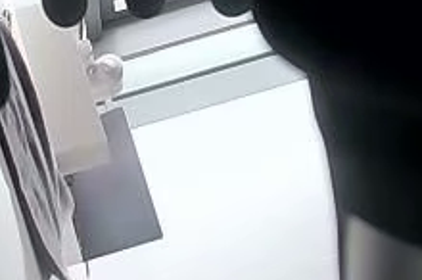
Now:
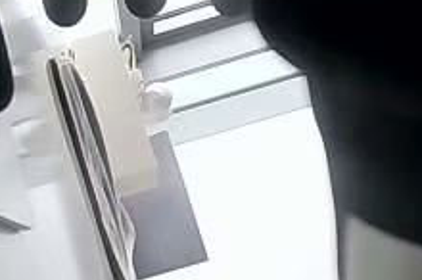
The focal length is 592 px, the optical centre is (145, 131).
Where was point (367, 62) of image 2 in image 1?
on the gripper
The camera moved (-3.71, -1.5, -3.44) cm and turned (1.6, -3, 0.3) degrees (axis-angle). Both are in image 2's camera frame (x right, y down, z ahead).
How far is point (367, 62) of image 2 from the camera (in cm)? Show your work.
In image 1: it moves with the camera, so can't triangulate
Estimated depth ≈ 5.9 cm
